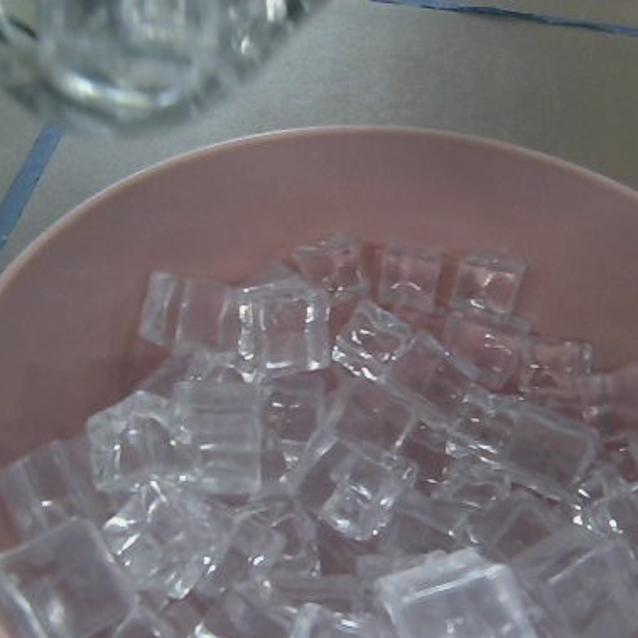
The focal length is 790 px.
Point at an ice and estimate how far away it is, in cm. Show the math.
Pixel: (58, 586)
Opposite edges: (32, 540), (88, 637)
Span in the image = √((88 - 32)² + (637 - 540)²) = 112 px
Physical span ≈ 2.2 cm
Distance = focal length × physical span / span in the image = 790 × 2.2 / 112 = 15.5 cm
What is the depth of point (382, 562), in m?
0.19
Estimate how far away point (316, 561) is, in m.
0.19
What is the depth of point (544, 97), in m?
0.44
